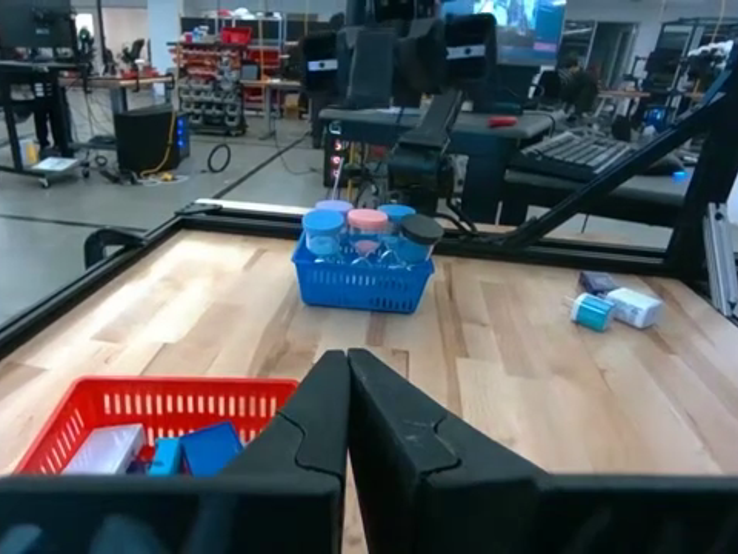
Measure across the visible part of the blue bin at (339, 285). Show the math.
Actual span ≈ 13.8 cm
Edges: (295, 268), (422, 292)
Span in the image = √((422 - 295)² + (292 - 268)²) = 129 px
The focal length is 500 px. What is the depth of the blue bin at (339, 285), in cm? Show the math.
Distance from the camera = focal length × actual span / span in the image = 500 × 13.8 / 129 = 53.5 cm
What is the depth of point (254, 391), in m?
0.34
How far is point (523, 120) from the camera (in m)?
1.09
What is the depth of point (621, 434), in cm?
38.2
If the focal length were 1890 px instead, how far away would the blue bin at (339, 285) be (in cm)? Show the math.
Distance from the camera = focal length × actual span / span in the image = 1890 × 13.8 / 129 = 202.2 cm
